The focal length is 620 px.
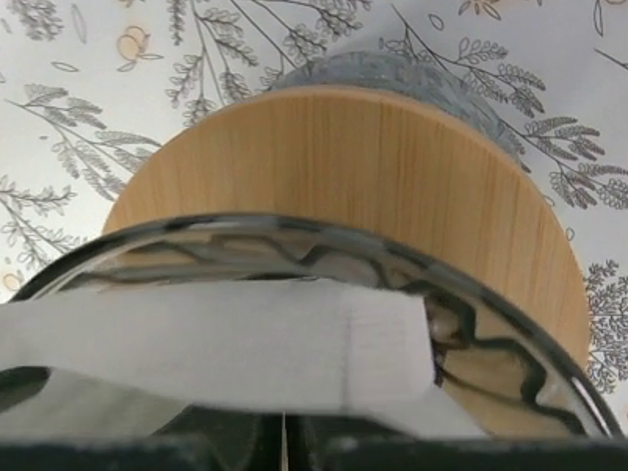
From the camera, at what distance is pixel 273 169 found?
0.133 m

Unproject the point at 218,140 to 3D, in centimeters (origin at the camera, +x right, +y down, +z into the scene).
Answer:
(-2.1, -2.1, 13.4)

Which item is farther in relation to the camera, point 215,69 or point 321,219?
point 215,69

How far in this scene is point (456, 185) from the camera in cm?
12.8

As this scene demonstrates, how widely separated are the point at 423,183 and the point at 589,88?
0.396 feet

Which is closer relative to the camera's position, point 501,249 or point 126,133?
point 501,249

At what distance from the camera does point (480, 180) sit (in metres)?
0.127

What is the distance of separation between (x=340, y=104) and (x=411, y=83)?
10.7 centimetres

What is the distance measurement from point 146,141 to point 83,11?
0.054 m

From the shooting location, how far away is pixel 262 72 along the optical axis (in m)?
0.233

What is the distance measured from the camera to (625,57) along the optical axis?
211 millimetres

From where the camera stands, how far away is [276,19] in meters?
0.225

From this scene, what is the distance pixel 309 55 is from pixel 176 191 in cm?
10.9

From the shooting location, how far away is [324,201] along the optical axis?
0.437 feet

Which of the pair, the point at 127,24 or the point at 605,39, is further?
the point at 127,24

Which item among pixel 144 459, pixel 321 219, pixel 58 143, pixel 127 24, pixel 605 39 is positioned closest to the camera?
pixel 144 459

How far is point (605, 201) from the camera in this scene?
0.755 ft

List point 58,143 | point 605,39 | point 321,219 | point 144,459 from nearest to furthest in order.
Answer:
point 144,459 → point 321,219 → point 605,39 → point 58,143

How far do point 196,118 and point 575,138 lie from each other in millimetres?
142

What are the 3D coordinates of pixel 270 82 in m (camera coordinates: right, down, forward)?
(-0.017, -0.058, 0.234)

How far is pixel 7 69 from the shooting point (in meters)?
0.250

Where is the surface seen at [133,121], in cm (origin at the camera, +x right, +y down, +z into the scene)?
(-7.4, -4.7, 24.9)

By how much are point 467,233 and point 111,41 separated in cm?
17.2
